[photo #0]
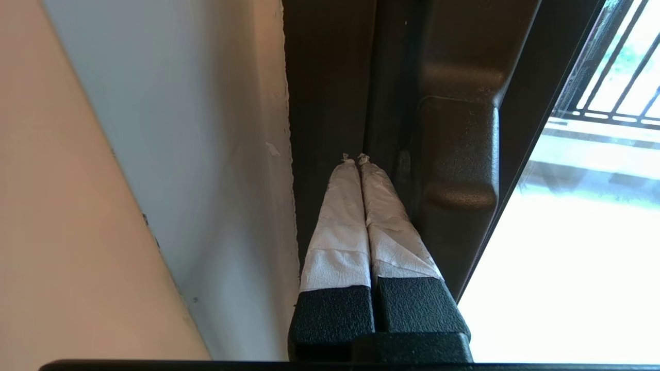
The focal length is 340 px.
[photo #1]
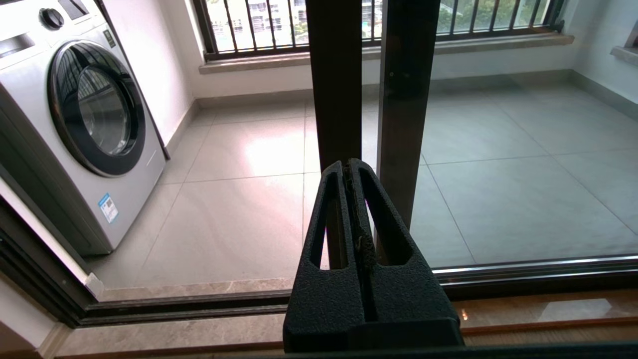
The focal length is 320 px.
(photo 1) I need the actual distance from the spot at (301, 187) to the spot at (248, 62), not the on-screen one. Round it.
114 centimeters
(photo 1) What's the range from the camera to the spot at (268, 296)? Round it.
102 centimeters
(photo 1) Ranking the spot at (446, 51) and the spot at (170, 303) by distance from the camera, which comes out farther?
the spot at (446, 51)
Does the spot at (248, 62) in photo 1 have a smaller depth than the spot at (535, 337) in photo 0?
nope
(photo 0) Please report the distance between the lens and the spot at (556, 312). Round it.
123 centimeters
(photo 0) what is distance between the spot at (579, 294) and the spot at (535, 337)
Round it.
29 centimeters
